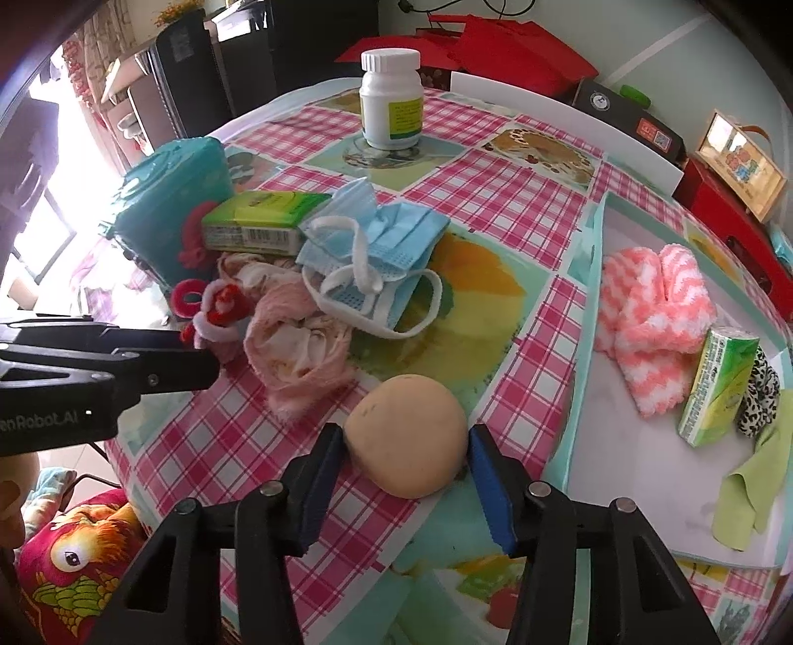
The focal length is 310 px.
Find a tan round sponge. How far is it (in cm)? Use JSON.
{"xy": [406, 435], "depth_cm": 11.0}
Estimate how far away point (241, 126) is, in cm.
29.6
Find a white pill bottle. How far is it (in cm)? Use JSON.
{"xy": [392, 93], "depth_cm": 19.0}
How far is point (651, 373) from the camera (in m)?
0.119
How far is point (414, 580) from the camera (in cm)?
9.8
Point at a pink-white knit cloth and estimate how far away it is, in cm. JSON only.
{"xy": [656, 314], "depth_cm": 11.3}
